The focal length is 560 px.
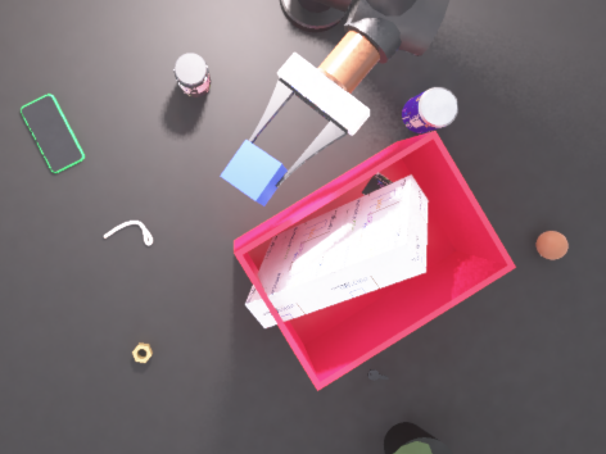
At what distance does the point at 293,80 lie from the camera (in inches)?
32.08

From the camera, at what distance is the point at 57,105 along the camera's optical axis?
1.048m

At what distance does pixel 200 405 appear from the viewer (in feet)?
3.703

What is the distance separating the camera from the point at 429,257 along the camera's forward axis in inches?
45.66

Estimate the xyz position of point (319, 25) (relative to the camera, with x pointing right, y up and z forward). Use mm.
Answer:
(31, 390, 1071)

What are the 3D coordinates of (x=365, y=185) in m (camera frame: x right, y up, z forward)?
(0.123, 0.085, 1.135)

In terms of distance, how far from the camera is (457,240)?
111.7 centimetres

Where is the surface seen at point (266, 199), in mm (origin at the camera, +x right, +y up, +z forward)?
(-55, 42, 837)

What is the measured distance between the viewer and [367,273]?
0.844 metres

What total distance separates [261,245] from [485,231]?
1.373 ft

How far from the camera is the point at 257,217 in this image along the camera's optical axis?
3.663 ft

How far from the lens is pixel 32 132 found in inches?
41.19

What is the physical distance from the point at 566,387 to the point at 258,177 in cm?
83.5

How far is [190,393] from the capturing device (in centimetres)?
112.4

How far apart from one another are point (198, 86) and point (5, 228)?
18.60 inches

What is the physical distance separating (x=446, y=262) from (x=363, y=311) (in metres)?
0.188
